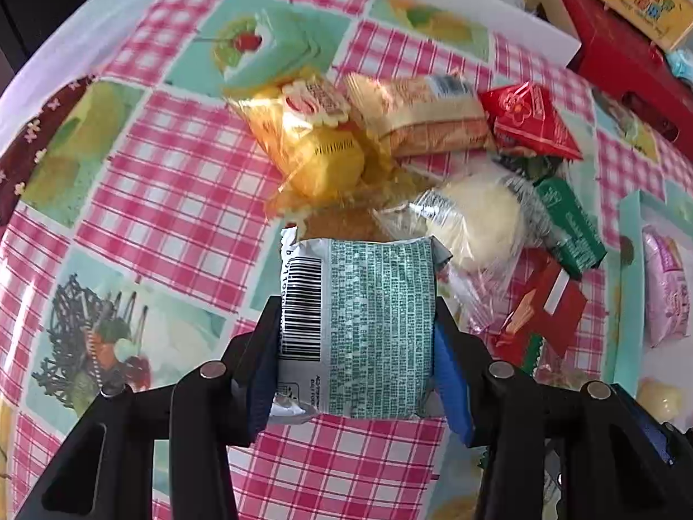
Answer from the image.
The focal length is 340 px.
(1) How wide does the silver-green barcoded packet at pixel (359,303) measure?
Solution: About 46 millimetres.
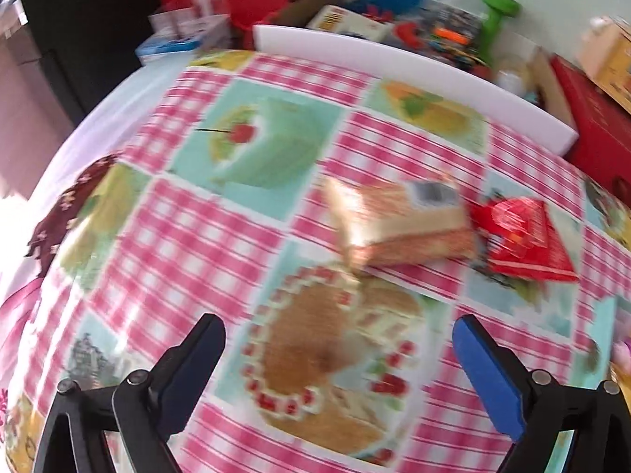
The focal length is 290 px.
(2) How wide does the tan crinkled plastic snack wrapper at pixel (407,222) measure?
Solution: About 47 millimetres.
